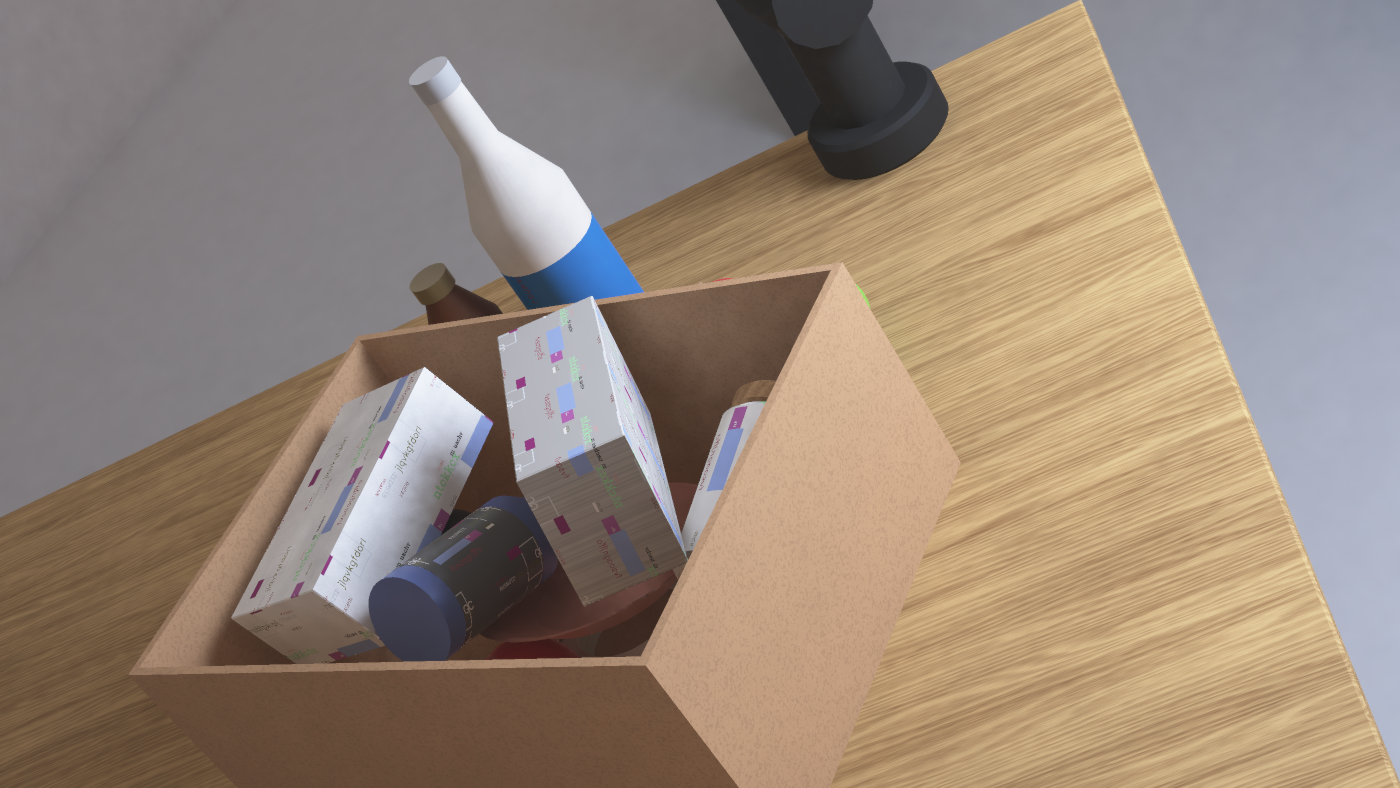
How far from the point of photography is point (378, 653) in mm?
1445

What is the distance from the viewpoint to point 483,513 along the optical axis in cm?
129.5

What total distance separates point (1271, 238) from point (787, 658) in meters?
1.63

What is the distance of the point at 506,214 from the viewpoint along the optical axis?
1.43 meters

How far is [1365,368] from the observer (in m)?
2.35

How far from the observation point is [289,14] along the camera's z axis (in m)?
5.04

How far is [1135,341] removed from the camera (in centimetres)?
132.2

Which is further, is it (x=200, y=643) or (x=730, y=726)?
(x=200, y=643)

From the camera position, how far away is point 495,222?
1.43m

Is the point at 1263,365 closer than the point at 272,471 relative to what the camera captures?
No

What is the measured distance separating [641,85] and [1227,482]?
2.71 m

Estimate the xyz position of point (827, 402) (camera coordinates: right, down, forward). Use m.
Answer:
(0.073, 0.005, 1.202)

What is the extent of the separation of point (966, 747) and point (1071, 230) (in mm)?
443

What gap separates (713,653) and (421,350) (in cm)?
43.1

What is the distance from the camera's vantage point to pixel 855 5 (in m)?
1.55

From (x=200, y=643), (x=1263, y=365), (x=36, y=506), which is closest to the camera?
(x=200, y=643)

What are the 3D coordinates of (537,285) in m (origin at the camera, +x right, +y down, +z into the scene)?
(-0.112, -0.075, 1.456)
